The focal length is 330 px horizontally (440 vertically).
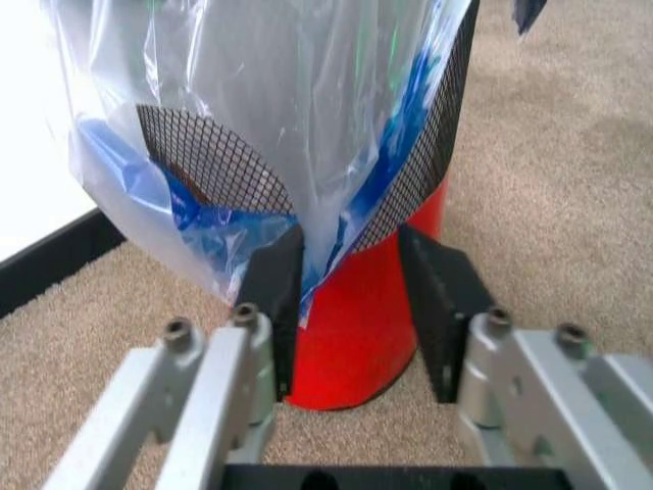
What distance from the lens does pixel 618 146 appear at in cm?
42.7

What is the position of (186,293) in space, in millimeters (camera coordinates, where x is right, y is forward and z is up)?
(-159, 380, -38)

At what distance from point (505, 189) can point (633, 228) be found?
0.125 m

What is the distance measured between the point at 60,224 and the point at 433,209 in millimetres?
437

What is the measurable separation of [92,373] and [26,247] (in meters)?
0.160

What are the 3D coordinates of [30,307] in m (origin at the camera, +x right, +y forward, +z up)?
(-0.358, 0.398, -0.053)

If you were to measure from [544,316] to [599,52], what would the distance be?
0.495 metres

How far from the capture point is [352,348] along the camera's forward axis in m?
0.224

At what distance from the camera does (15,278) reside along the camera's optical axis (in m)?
0.388

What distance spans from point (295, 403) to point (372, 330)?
10.1cm

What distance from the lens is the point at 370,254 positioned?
18.1 centimetres

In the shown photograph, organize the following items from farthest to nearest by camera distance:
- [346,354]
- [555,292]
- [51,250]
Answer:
[51,250] → [555,292] → [346,354]

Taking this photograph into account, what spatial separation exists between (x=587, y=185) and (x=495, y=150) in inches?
4.39

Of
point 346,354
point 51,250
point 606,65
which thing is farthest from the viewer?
point 606,65

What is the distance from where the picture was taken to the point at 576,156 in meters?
0.427

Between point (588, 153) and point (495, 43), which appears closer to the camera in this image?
point (588, 153)

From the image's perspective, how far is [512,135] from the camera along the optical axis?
0.473m

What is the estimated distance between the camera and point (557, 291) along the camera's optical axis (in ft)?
1.041

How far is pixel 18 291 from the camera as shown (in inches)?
15.49

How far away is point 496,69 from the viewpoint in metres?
0.593

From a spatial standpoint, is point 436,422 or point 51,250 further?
point 51,250

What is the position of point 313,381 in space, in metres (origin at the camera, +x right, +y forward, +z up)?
(-0.008, 0.246, -0.074)

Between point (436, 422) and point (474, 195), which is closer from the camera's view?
point (436, 422)
